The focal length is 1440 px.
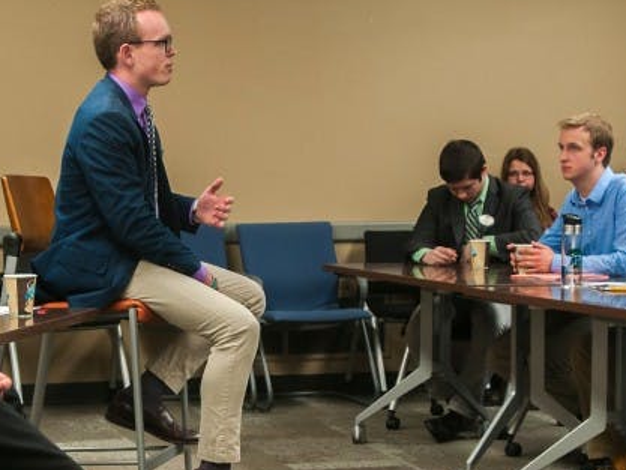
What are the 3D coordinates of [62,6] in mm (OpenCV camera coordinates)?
(-1249, -1138, 7153)

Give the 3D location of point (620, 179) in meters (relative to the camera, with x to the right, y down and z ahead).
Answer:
(1.13, -0.20, 5.45)

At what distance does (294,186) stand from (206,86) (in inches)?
27.6

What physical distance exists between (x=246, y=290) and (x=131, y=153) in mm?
608

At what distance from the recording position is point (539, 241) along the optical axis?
5948 millimetres

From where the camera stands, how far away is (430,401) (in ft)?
23.2

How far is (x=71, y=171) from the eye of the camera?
413 cm

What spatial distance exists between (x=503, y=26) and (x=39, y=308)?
15.2 ft

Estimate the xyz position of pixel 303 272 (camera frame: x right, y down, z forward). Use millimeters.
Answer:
(-47, 191, 7312)

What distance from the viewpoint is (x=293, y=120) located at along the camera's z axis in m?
7.56

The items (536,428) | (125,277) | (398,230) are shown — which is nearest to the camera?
(125,277)

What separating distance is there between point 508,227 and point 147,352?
1831mm

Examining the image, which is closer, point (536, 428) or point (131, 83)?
point (131, 83)

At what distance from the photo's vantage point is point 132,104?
4.15 metres

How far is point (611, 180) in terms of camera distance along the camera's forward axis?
17.9 feet

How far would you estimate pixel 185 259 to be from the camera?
4.09m

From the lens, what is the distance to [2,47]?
7.06m

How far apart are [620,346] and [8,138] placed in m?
3.55

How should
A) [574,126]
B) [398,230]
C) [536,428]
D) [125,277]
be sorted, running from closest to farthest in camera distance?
[125,277] → [574,126] → [536,428] → [398,230]

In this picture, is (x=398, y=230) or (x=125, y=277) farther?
(x=398, y=230)

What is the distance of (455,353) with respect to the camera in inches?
260

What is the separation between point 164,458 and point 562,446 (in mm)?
1240

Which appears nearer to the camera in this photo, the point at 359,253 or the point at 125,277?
the point at 125,277
